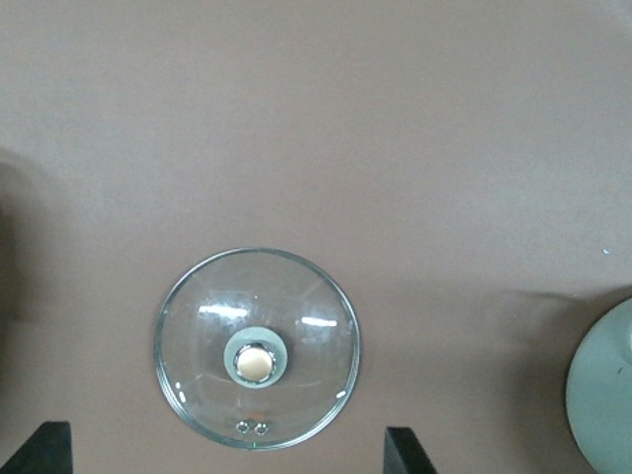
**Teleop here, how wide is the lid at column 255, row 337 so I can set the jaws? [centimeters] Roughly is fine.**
24 cm

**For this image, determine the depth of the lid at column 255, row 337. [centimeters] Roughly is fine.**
59 cm

